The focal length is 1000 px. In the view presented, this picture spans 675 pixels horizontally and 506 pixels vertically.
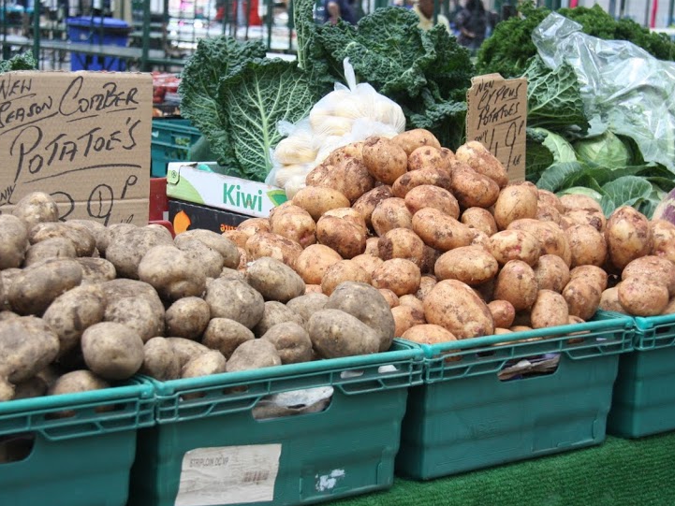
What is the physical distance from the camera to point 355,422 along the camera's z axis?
78.8 inches

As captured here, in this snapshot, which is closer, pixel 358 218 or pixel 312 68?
pixel 358 218

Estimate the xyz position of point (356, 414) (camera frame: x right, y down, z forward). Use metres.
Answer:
(0.04, 0.32, 2.00)

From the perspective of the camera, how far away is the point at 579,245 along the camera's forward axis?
282 cm

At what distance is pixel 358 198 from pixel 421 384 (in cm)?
99

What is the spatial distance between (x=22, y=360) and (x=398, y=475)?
89cm

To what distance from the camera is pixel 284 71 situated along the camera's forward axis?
425cm

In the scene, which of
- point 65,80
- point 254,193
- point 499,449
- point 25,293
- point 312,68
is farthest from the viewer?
point 312,68

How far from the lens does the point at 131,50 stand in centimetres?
947

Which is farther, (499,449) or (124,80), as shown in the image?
(124,80)

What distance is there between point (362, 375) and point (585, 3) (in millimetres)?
26343

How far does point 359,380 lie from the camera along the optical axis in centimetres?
197

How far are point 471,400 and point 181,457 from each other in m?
0.69

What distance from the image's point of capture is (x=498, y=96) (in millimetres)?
3507

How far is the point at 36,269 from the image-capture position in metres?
1.89

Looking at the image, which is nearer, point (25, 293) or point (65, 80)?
point (25, 293)

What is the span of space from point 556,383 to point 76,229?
1.14m

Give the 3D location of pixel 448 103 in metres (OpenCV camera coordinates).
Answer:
(0.45, -0.60, 4.04)

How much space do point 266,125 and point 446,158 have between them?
142 cm

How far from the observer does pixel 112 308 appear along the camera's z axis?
1.92 meters

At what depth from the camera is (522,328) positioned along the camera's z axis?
99.3 inches

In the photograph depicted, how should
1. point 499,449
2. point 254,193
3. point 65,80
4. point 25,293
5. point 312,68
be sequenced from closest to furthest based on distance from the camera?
point 25,293, point 499,449, point 65,80, point 254,193, point 312,68

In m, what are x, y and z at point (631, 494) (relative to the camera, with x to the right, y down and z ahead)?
(0.70, 0.58, 2.42)
